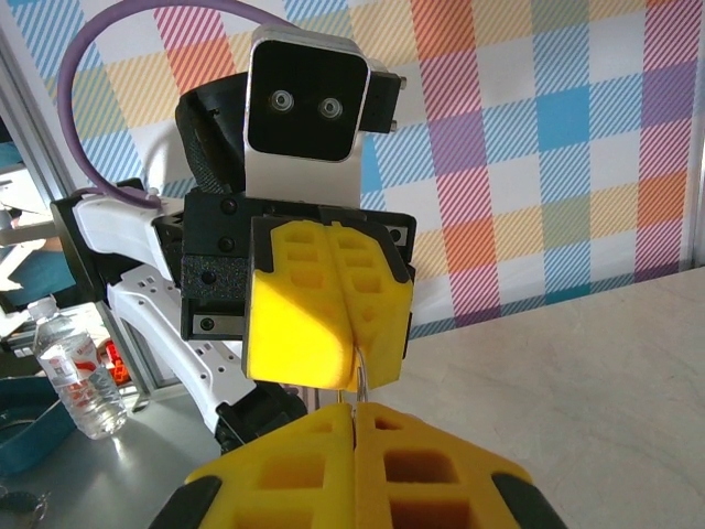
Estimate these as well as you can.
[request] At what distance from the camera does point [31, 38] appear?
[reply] Point [31, 38] sits about 0.575 m away.
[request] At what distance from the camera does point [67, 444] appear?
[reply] Point [67, 444] sits about 0.666 m away.
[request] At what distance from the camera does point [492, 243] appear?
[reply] Point [492, 243] sits about 0.752 m away.
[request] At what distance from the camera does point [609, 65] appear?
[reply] Point [609, 65] sits about 0.664 m away.
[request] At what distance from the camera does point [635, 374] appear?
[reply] Point [635, 374] sits about 0.552 m away.
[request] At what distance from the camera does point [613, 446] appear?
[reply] Point [613, 446] sits about 0.463 m away.
